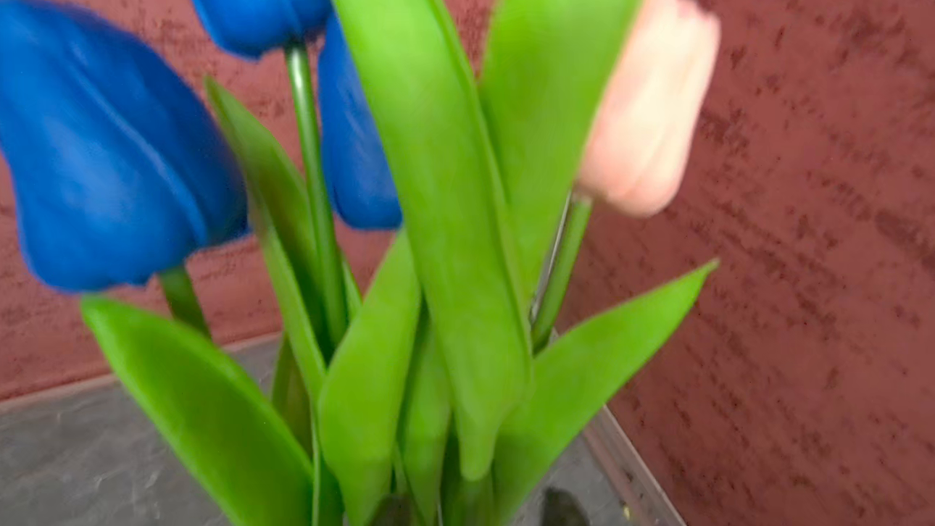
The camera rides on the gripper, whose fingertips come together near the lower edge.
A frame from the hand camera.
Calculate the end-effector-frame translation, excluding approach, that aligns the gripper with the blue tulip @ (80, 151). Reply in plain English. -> Just 5.8 cm left and 6.7 cm up.
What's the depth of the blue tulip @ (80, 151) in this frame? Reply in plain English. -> It's roughly 7.2 cm from the lens.
